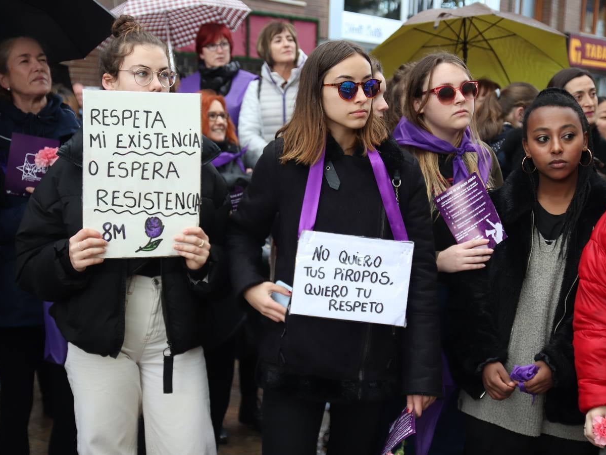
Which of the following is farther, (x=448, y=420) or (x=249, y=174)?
(x=249, y=174)

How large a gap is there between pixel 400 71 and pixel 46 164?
2.05 m

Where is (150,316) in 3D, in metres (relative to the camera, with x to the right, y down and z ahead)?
(-0.57, 0.33, 2.46)

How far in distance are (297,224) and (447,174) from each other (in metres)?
0.95

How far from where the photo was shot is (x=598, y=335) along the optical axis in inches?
87.3

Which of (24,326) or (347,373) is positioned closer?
(347,373)

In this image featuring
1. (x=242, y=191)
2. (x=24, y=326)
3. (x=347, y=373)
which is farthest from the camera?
(x=242, y=191)

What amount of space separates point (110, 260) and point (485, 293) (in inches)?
56.6

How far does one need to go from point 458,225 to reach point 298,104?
0.80 m

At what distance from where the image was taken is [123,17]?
8.95 feet

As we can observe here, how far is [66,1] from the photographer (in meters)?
3.33

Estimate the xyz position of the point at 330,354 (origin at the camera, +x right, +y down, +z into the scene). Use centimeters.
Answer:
(10, 44, 229)

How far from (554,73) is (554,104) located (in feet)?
10.6

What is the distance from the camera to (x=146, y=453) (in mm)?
2733

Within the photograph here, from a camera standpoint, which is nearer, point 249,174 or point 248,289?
point 248,289

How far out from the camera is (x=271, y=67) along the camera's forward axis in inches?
194

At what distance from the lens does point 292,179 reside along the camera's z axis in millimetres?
2388

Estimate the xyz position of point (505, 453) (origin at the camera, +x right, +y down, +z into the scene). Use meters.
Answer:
(0.78, 0.87, 2.54)

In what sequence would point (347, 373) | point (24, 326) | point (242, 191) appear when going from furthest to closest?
point (242, 191) → point (24, 326) → point (347, 373)

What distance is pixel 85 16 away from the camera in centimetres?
340

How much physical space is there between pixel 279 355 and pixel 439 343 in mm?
582

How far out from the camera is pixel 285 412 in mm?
2368

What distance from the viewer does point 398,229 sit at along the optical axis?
236 centimetres
